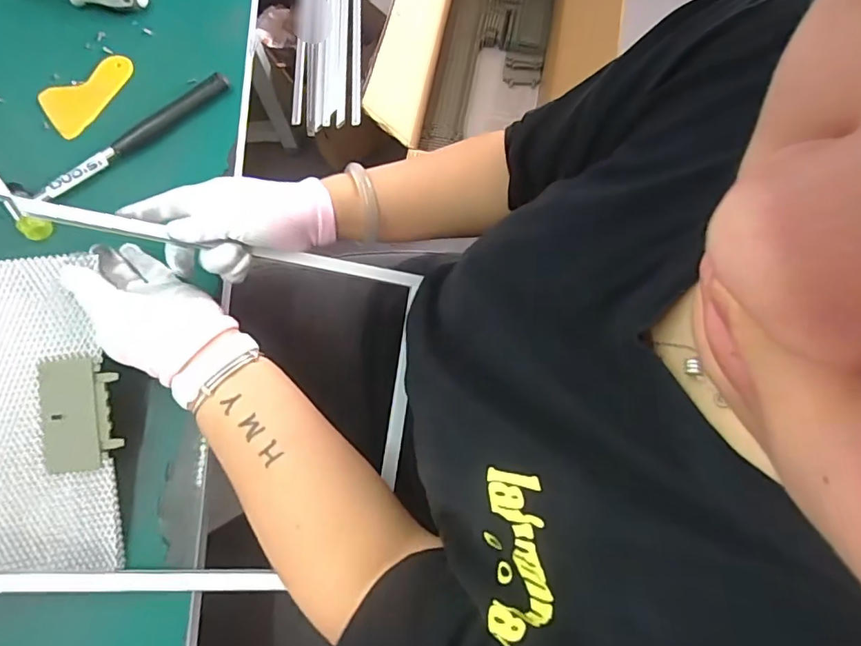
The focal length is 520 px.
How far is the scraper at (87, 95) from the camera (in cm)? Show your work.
Opposite edges: (43, 114), (134, 66)
Physical size ≈ 11.2 cm
Size in the image = √((134 − 43)² + (114 − 66)²) = 103 px
Depth = focal length × physical size / size in the image = 520 × 11.2 / 103 = 56.5 cm
